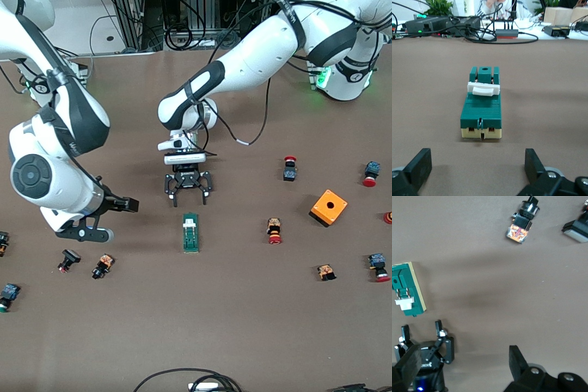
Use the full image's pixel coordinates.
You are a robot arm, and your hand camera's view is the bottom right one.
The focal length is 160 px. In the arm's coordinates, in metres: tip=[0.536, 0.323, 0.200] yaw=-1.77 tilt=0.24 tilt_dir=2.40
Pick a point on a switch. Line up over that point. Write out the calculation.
Switch: pixel (406, 289)
Where the gripper would land: (481, 290)
Offset right in the picture ≈ -0.158 m
Offset up in the picture ≈ 0.008 m
Picture right, in the arm's axes = (cos(yaw), sin(yaw)) = (cos(-1.77), sin(-1.77)) = (-0.198, -0.980)
Picture up, in the arm's axes = (-sin(yaw), cos(yaw)) = (0.980, -0.198)
Move = offset right * picture right + offset up * picture up = -0.158 * (-0.198, -0.980) + 0.008 * (0.980, -0.198) = (0.039, 0.153) m
Goal = tip + move = (0.536, 0.323) + (0.039, 0.153) = (0.575, 0.476) m
Length of the move = sqrt(0.039^2 + 0.153^2) = 0.158 m
Already lined up (within 0.02 m)? 0.158 >= 0.02, so no
